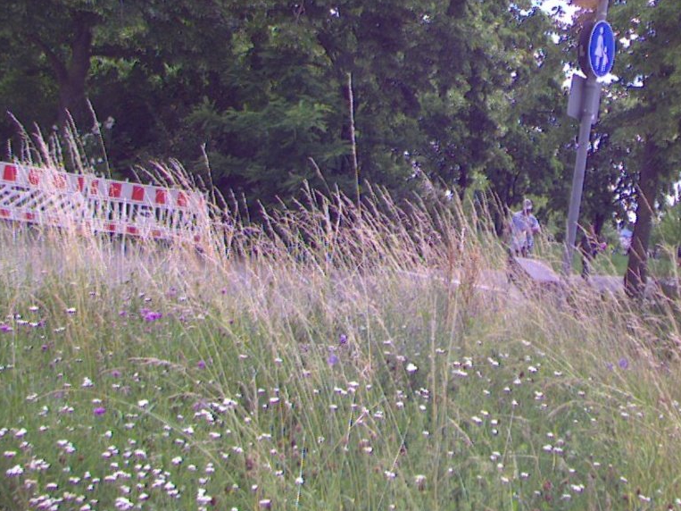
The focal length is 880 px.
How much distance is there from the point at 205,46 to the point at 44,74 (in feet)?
26.1

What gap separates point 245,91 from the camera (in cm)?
1761

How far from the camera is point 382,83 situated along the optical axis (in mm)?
18414

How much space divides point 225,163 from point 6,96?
806 cm

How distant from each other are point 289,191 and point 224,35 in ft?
11.6

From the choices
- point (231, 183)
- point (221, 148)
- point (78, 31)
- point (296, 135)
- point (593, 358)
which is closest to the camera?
point (593, 358)

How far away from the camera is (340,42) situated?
21280mm

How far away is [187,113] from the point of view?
68.5 feet

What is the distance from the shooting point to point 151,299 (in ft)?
17.9

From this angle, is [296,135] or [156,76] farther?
[156,76]

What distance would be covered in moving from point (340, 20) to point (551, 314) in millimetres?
13157

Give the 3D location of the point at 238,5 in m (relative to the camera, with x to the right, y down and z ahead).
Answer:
(-1.88, -4.52, 16.70)

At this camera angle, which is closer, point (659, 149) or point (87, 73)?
point (659, 149)

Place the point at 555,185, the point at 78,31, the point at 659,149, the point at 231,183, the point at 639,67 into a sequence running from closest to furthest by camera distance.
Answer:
1. the point at 639,67
2. the point at 659,149
3. the point at 78,31
4. the point at 231,183
5. the point at 555,185

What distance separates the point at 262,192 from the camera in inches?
713

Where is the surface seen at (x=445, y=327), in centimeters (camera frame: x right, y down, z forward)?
(59, 38, 488)

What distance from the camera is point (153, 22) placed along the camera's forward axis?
17.5 m

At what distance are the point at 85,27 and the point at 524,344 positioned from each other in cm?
1567

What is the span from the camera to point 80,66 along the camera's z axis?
19.2 meters

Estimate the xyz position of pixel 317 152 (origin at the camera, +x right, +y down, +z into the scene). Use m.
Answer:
(-0.42, -1.89, 16.87)

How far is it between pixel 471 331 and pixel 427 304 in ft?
1.36

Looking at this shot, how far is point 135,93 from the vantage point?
66.0ft
